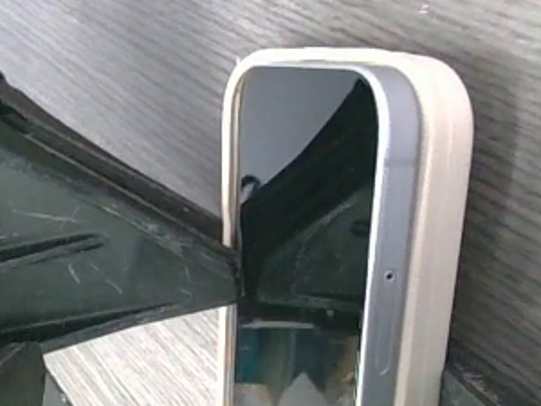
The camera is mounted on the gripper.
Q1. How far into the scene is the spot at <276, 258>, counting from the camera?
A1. 6.2 inches

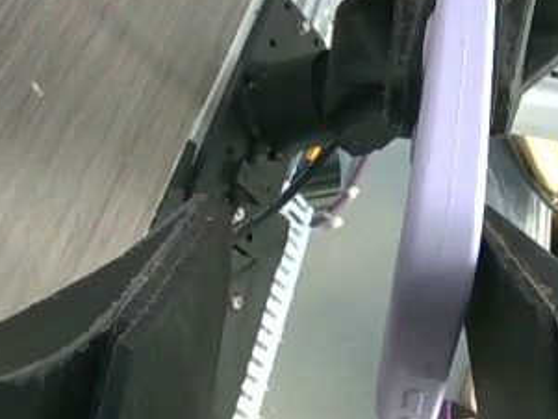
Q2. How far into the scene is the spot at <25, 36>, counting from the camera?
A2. 14.8 inches

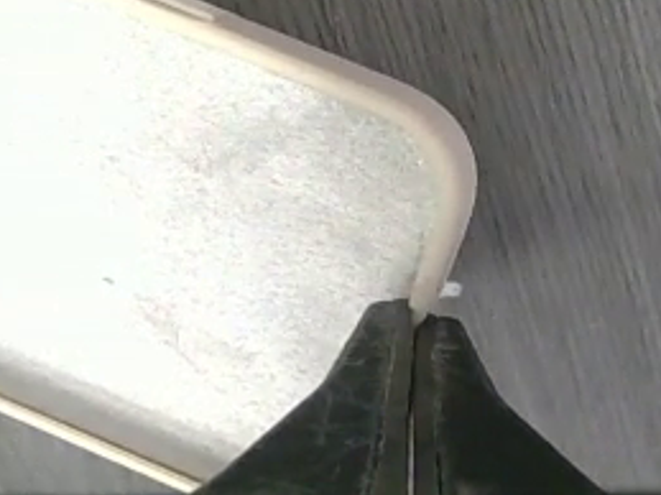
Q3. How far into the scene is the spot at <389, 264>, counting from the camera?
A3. 5.9 inches

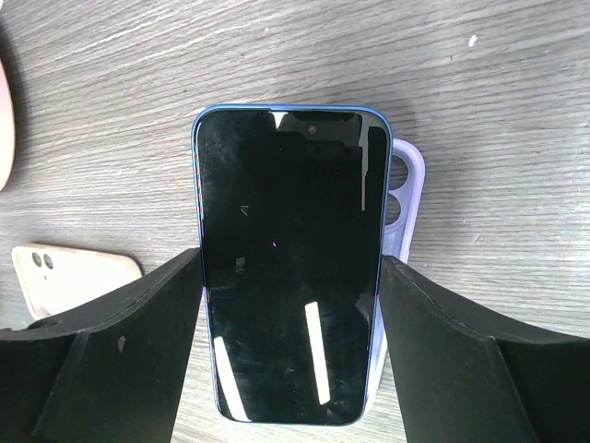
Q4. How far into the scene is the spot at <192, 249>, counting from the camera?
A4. 5.7 inches

